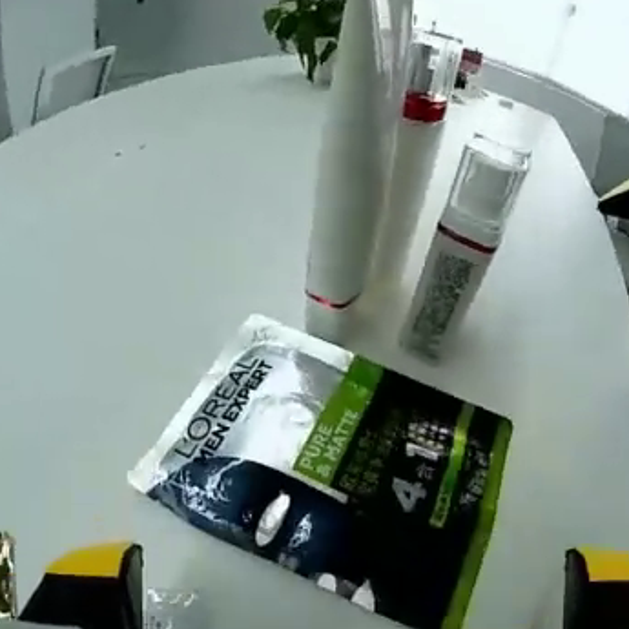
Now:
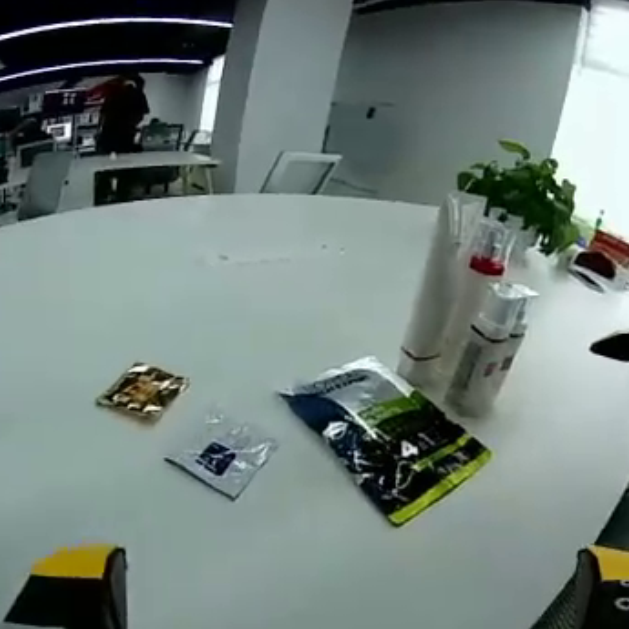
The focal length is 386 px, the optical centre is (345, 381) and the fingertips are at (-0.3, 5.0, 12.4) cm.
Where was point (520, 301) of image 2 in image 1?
[519, 173]
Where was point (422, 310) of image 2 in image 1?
[340, 214]
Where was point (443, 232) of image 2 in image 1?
[367, 56]
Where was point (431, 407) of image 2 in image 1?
[389, 377]
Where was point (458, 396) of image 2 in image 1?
[428, 342]
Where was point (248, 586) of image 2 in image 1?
out of view
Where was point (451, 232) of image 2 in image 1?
[377, 53]
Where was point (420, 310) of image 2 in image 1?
[336, 214]
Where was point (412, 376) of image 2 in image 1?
[339, 331]
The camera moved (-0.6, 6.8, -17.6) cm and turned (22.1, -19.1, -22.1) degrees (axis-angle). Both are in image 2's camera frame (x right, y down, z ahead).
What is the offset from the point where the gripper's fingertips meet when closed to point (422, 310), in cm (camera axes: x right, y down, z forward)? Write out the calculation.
Same point in image 1: (340, 214)
Lens distortion: small
Without the rotation = (340, 214) rotated by (-22.1, 19.1, 22.1) degrees = (502, 399)
Parallax in y = 399 − 310 = 89 px
Pixels from centre = 399 − 381 = 18 px
Depth = (focal length × move down − pixels from centre × move ahead) / parallax = (386 × 6.8 − 18 × (-17.6)) / 89 = (2624.8 − (-316.8)) / 89 = 2941.6 / 89 = 33.1 cm
Right of the camera ≈ 6.7 cm
Down from the camera ≈ -6.2 cm
Offset = (right, down, depth) − fingertips = (6.7, -6.2, 33.1) − (-0.3, 5.0, 12.4) = (7.0, -11.2, 20.7) cm
Between the fingers? no
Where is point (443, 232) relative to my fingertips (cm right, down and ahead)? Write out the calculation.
Same point in image 1: (367, 56)
Lens distortion: noticeable, but triangulation still works here
Without the rotation = (367, 56) rotated by (-22.1, 19.1, 22.1) degrees = (570, 282)
Parallax in x = 570 − 443 = 127 px
Pixels from centre = 570 − 345 = 225 px
Depth = (focal length × move right − pixels from centre × move ahead) / parallax = (386 × (-0.6) − 225 × (-17.6)) / 127 = (-231.6 − (-3960)) / 127 = 3728.4 / 127 = 29.4 cm
Right of the camera ≈ 8.1 cm
Down from the camera ≈ -12.3 cm
Offset = (right, down, depth) − fingertips = (8.1, -12.3, 29.4) − (-0.3, 5.0, 12.4) = (8.4, -17.3, 17.0) cm
Between the fingers? no
